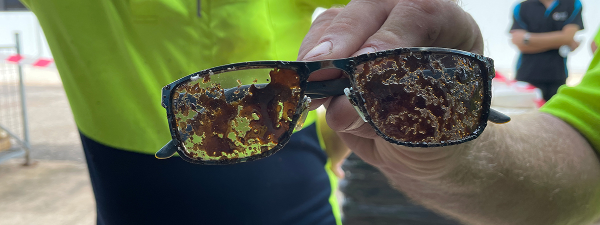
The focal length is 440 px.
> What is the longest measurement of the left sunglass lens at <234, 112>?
Around 5.6 cm
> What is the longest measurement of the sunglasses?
Around 13.8 cm
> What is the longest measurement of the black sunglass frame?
Around 13.8 cm
